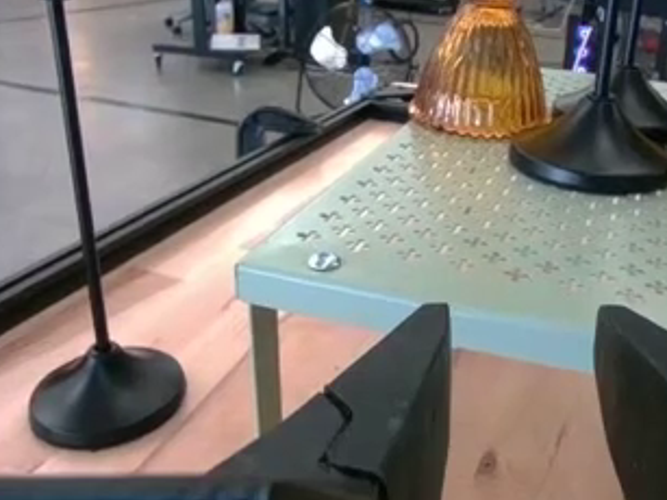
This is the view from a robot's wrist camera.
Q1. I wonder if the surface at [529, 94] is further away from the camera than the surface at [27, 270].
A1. No

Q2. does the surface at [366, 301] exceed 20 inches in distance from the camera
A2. No

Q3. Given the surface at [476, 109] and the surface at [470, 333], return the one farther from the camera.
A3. surface at [476, 109]

